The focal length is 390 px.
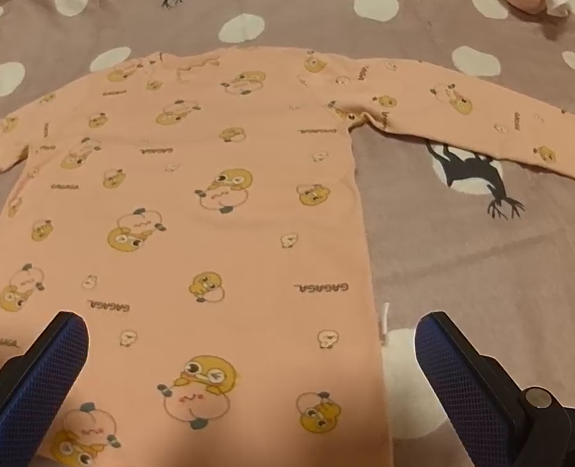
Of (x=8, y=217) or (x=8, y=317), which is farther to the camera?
(x=8, y=217)

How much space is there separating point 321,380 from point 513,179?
236mm

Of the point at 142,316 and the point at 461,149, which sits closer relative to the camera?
the point at 142,316

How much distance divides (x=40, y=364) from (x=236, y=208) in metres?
0.236

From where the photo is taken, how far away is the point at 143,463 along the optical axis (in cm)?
19.4

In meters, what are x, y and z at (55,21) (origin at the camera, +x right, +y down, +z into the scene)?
(-0.393, -0.361, 0.510)

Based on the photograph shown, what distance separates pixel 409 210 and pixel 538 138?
0.180 metres

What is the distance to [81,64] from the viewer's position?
500mm

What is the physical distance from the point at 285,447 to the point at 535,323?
18.3 centimetres

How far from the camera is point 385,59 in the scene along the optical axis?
16.08 inches

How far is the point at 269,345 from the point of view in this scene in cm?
23.9

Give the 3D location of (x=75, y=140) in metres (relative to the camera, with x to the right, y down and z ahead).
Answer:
(-0.239, -0.103, 0.387)

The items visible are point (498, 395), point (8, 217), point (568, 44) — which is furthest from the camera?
point (568, 44)

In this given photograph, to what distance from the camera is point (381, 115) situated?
0.342 m

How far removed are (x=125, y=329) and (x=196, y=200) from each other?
12.2cm

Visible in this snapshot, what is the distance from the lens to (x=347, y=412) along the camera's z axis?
0.212 metres

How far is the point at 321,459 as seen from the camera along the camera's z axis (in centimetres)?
19.5

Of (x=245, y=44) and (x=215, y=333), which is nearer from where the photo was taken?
(x=215, y=333)

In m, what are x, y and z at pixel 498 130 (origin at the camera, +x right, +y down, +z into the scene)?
(0.212, -0.097, 0.338)

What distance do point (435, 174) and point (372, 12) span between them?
1.025ft

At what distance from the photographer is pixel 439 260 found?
266 millimetres

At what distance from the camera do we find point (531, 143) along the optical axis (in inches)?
12.76

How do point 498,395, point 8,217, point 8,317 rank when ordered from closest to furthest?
point 498,395, point 8,317, point 8,217
